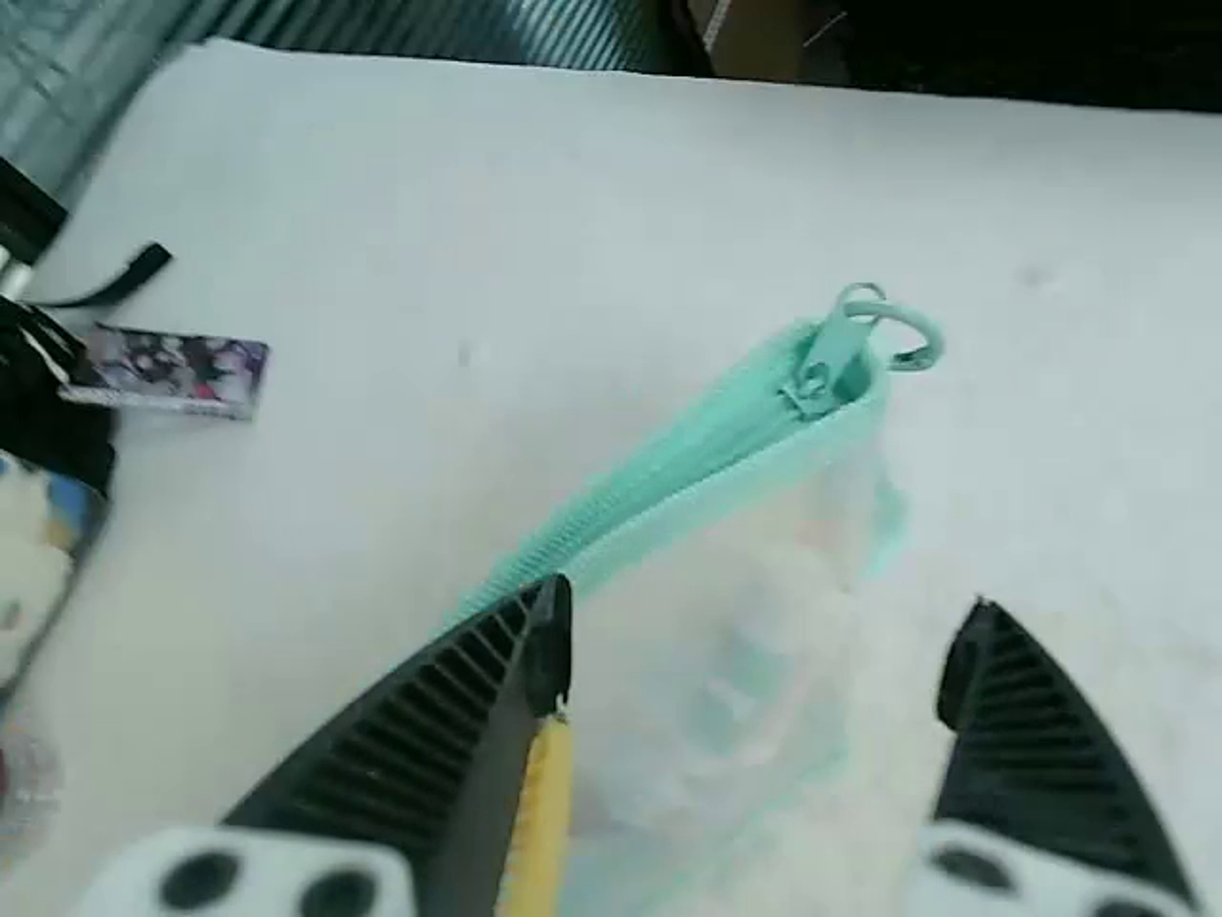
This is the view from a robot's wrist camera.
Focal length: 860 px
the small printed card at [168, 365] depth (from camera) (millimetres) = 499
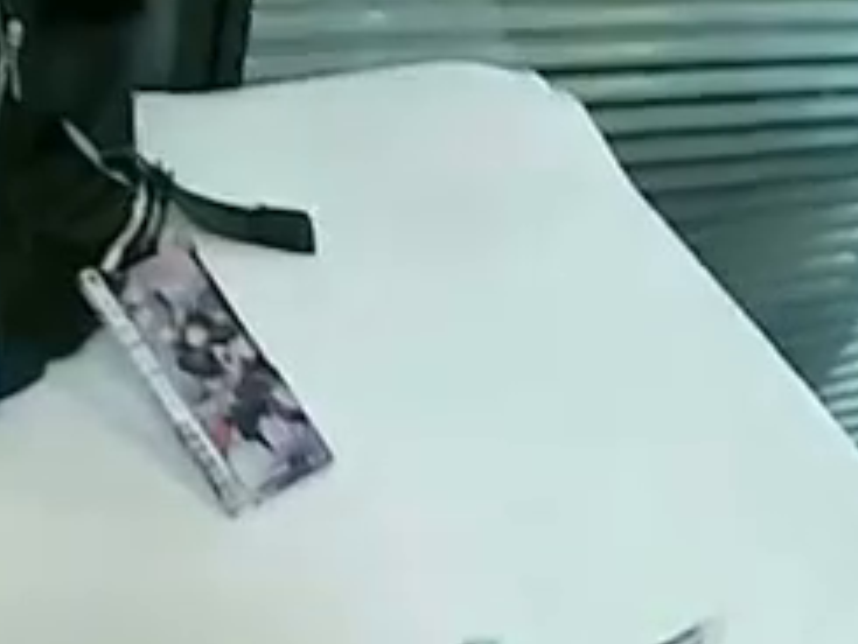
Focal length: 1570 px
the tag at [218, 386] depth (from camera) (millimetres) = 559
